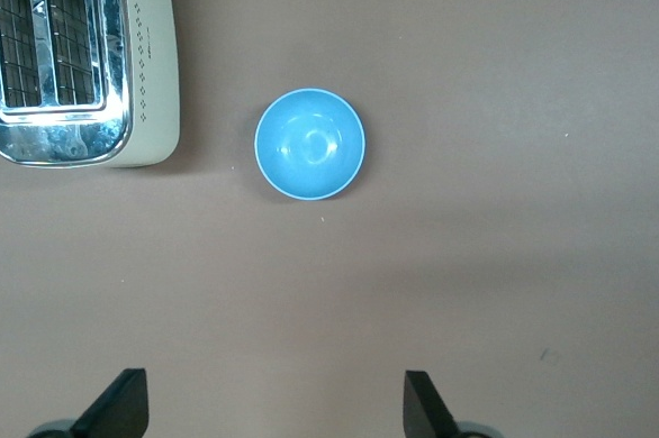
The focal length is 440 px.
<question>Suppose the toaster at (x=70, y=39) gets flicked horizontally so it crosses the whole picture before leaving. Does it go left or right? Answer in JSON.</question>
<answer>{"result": "right"}</answer>
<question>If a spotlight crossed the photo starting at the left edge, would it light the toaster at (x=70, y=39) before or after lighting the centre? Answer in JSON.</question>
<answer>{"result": "before"}</answer>
